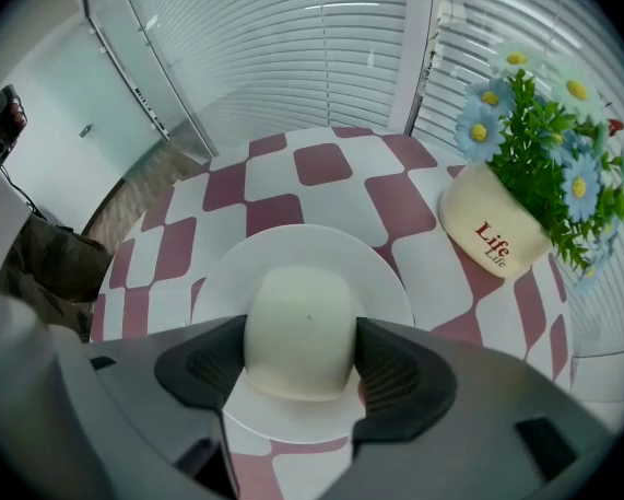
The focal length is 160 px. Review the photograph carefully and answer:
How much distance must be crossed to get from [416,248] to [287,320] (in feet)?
0.439

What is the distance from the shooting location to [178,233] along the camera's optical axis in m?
0.177

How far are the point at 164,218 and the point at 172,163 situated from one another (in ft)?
7.602

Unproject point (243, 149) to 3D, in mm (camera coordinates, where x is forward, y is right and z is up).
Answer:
(229, -112, 164)

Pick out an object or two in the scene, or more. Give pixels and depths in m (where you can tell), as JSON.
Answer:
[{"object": "bun", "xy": [296, 332], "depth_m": 0.083}, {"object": "pot", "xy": [498, 231]}, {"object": "plate", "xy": [321, 250], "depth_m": 0.103}]

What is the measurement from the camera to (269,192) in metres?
0.186

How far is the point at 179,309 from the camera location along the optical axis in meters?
0.140

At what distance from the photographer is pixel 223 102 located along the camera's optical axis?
1.470ft

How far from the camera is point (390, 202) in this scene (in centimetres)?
16.6

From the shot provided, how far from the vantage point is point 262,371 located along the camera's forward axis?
80 mm

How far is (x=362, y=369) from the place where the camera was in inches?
3.13

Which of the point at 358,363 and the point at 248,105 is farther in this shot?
the point at 248,105

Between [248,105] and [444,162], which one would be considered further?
[248,105]

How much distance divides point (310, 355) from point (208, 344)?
5.2 cm

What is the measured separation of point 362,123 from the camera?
0.280m

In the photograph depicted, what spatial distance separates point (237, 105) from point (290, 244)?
0.649 metres

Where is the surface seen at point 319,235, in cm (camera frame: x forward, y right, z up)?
(10.4, 0.5, 0.9)

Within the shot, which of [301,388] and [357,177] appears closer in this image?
[301,388]
